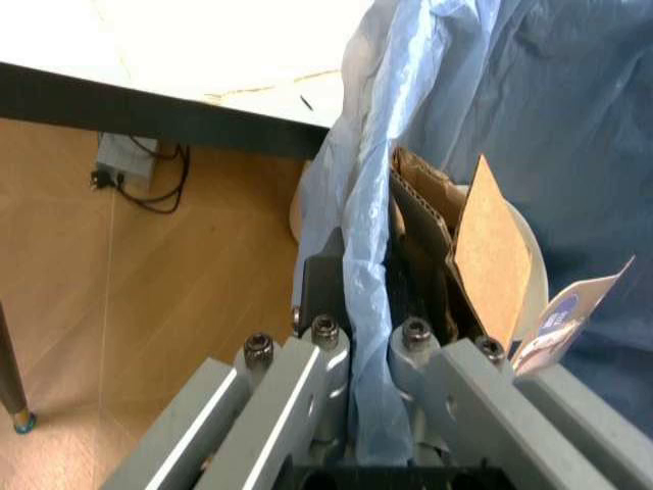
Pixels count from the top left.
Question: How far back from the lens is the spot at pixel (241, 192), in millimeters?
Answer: 1070 millimeters

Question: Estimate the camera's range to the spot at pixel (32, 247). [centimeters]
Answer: 78 centimeters

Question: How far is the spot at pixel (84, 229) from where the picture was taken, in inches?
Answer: 33 inches

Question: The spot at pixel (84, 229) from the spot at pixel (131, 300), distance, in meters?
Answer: 0.19 meters

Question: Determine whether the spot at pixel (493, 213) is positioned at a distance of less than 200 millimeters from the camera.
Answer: yes

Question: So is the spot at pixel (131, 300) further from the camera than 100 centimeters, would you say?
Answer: no

